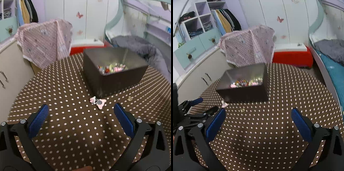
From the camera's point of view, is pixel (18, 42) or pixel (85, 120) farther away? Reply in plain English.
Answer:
Pixel (18, 42) is more distant.
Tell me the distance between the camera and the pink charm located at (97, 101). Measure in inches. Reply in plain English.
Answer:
6.1in or so.
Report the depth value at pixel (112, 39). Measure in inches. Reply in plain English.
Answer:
I'd estimate 45.8in.
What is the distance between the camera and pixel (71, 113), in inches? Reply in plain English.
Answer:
Maybe 5.6in.
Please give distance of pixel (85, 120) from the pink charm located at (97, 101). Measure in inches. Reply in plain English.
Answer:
Close to 1.7in.
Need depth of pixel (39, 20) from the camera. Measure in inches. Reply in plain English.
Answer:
Estimated at 32.9in.
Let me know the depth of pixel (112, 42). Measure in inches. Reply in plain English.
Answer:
Approximately 45.9in.
